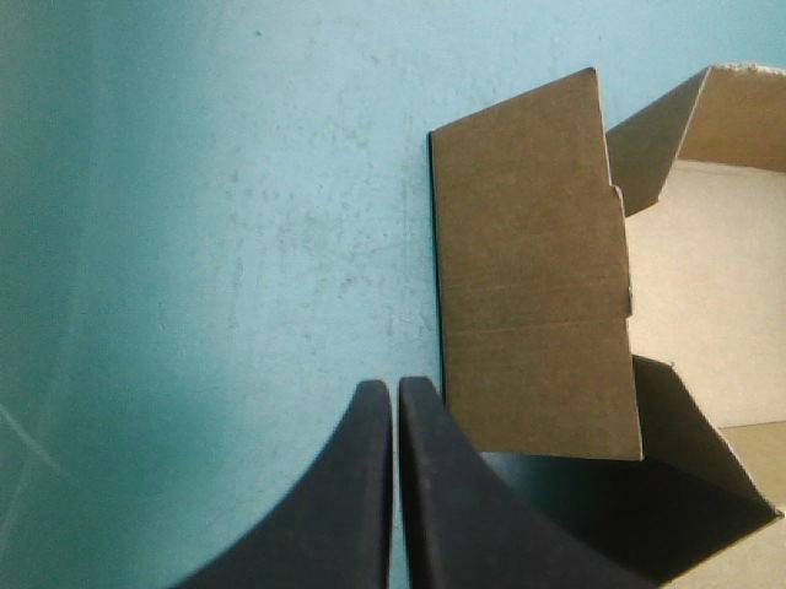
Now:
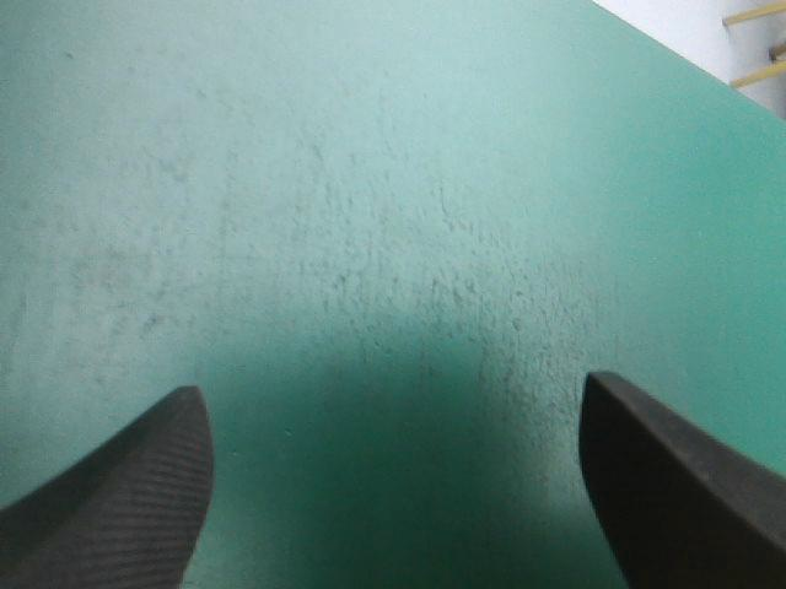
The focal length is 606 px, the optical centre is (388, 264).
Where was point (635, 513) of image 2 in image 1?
on the gripper
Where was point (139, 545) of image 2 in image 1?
on the gripper
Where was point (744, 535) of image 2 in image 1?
on the gripper
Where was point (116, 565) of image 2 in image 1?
on the gripper
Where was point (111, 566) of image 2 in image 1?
on the gripper
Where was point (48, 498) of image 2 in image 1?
on the gripper
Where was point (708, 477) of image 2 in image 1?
on the gripper
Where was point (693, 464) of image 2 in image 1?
on the gripper
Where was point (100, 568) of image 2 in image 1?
on the gripper
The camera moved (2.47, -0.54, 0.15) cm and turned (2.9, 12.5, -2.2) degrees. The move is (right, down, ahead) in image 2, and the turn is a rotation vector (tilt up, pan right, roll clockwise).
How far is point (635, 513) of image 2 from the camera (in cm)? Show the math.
In image 1: it moves with the camera, so can't triangulate
Depth by eye ≈ 10.0 cm
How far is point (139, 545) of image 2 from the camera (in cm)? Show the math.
In image 1: it moves with the camera, so can't triangulate
Depth by eye ≈ 9.0 cm
